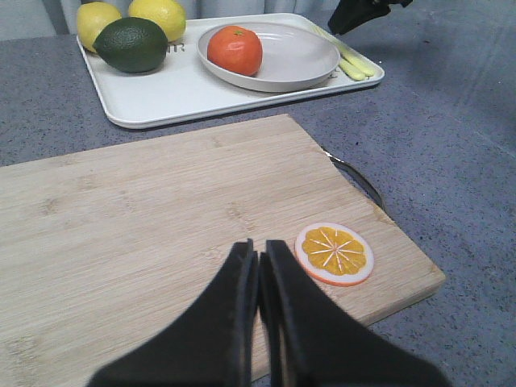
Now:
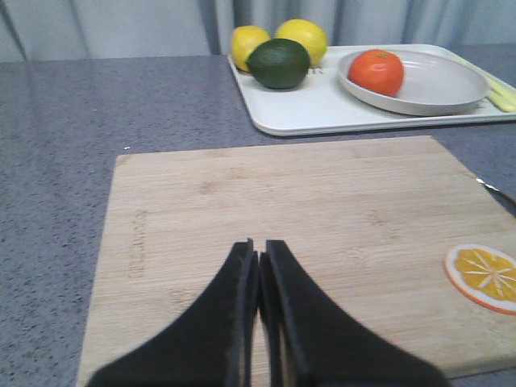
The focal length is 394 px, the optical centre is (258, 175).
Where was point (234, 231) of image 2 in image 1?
[82, 255]
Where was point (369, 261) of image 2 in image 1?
hidden
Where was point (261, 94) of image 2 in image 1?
[116, 81]
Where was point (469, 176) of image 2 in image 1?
[320, 152]
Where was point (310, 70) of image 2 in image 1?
[172, 47]
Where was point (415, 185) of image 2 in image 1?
[272, 169]
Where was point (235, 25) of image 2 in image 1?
[82, 1]
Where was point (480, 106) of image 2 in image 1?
[333, 76]
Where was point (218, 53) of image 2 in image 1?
[64, 33]
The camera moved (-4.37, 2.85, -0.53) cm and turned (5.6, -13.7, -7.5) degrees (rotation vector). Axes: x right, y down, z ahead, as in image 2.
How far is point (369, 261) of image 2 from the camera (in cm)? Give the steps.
Match in image 1: hidden, so can't triangulate
Estimated depth: about 28.6 cm
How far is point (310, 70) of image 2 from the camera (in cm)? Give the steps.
Match in image 1: (172, 47)
Lens distortion: small
Corrected for the turn = (172, 47) rotated by (-5.6, 13.7, 7.5) degrees = (282, 87)
Disparity in x = 282 - 310 = -28 px
Pixels from centre = 282 - 258 = 24 px
Depth = (focal length * move right - pixels from centre * move ahead) / disparity = (394 * (-4.37) - 24 * (-0.53)) / (-28) = (-1721.78 - (-12.72)) / (-28) = -1709.06 / (-28) = 61.0 cm
